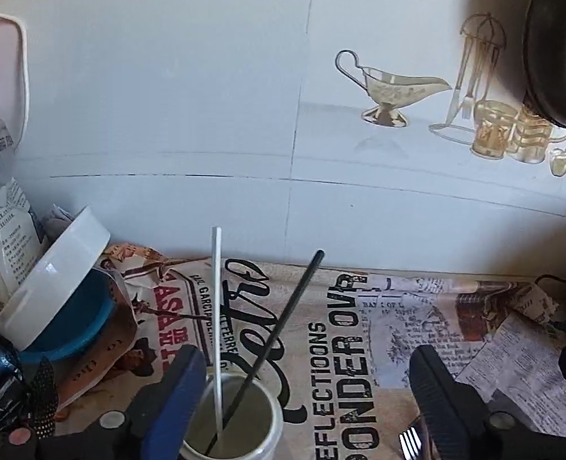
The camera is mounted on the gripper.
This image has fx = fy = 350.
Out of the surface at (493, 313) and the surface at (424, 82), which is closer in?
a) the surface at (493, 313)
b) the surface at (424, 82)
b)

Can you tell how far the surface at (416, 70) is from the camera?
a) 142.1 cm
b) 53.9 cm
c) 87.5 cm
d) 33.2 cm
d)

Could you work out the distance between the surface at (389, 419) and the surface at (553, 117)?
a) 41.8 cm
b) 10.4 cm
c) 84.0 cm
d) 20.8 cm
a)

